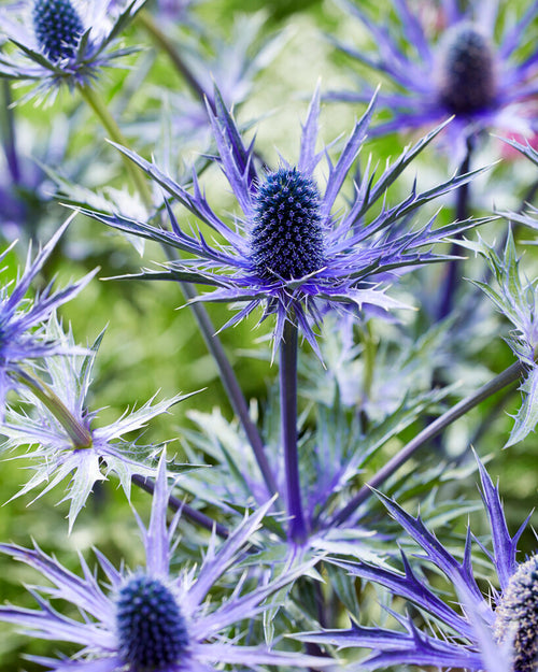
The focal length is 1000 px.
* **the green stem at pixel <118, 140>/the sea holly flower at pixel <293, 228> closer to camera:** sea holly flower
* **the spot at <473, 65>/the branching stem at pixel <429, 434> closer to camera:** branching stem at pixel <429, 434>
* **the spot at <0, 342>/the purple stem at pixel <291, 430> closer to camera:** spot at <0, 342>
* **the clustered floret at pixel <287, 226> distance from lens (cm):** 24.9
